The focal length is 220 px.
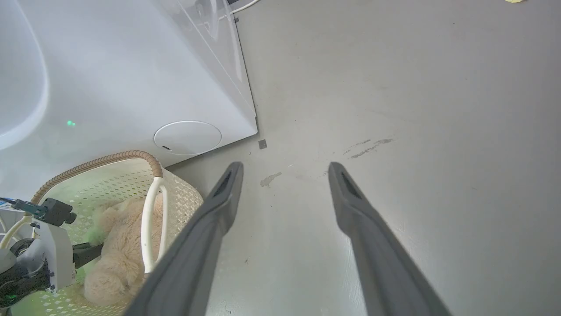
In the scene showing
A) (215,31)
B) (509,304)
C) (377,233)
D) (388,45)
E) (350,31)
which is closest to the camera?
(377,233)

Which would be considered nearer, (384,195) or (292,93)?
(384,195)

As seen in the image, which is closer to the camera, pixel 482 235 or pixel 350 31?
pixel 482 235

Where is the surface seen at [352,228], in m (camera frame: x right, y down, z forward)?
(0.028, 0.028, 0.080)

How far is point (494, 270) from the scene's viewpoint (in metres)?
0.271

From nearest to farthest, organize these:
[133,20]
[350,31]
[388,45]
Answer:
1. [133,20]
2. [388,45]
3. [350,31]

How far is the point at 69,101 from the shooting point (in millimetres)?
257

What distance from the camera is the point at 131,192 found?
43.3cm

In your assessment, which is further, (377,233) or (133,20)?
(133,20)

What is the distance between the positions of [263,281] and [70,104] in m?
0.372

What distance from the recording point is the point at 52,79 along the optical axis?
0.227 metres

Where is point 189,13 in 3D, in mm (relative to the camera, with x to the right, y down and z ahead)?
(-112, -179, 267)

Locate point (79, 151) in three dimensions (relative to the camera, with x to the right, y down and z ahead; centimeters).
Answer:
(-32.7, -0.7, 34.2)

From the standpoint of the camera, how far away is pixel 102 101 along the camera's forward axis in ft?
0.886

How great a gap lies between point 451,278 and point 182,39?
1.483 ft

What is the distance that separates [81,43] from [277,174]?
32.4cm

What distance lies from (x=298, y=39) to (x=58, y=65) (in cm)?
47.3

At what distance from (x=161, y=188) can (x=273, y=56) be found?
1.361ft

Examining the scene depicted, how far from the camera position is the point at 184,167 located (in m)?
0.488

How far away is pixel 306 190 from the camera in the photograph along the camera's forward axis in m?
0.390

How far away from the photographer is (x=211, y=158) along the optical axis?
47.5 cm

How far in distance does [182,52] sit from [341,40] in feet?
1.295

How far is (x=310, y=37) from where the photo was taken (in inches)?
20.91
